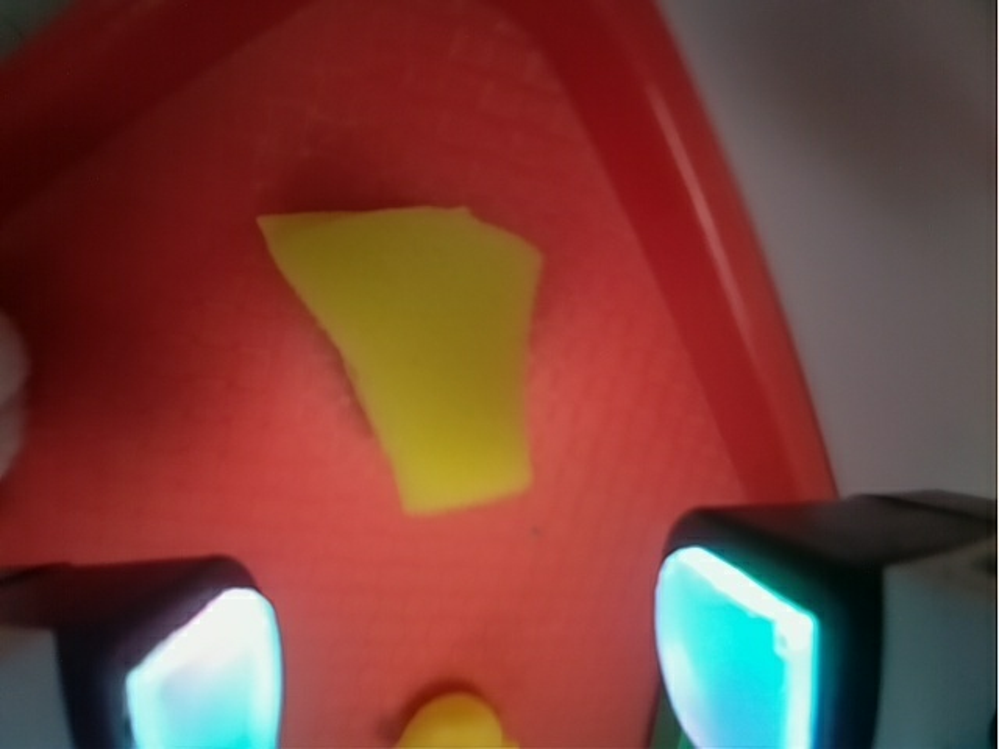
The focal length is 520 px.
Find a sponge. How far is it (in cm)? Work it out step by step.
Pixel: (420, 351)
Edge pixels: (398, 209), (415, 513)
Span in pixels = sqrt((415 - 398)^2 + (513 - 209)^2) = 304 px
Physical span: about 7.5 cm
Depth = focal length * physical span / span in pixels = 520 * 7.5 / 304 = 12.8 cm
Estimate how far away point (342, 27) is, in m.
0.098
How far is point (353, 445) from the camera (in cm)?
12.6
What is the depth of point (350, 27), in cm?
9.9
